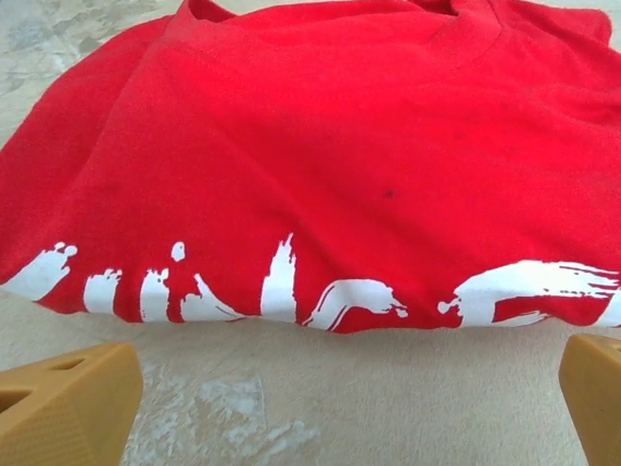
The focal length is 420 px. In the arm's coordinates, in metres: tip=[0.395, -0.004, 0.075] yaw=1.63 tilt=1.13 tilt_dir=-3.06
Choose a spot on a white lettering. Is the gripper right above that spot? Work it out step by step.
White lettering: at (326, 292)
Going straight down, the gripper lands at: (351, 416)
Gap right in the image ≈ -0.007 m
Gap up in the image ≈ 0.030 m
Image right, in the arm's axes = (cos(yaw), sin(yaw)) = (cos(1.63), sin(1.63)) = (-0.059, 0.998)
Image up, in the arm's axes = (-sin(yaw), cos(yaw)) = (-0.998, -0.059)
Move = gap right × image right + gap up × image up = -0.007 × (-0.059, 0.998) + 0.030 × (-0.998, -0.059) = (-0.030, -0.009) m
Target = tip + move = (0.395, -0.004) + (-0.030, -0.009) = (0.365, -0.013) m
Distance to move = √((-0.030)² + (-0.009)²) = 0.031 m
Lined up (within 0.02 m)? 0.031 ≥ 0.02, so no
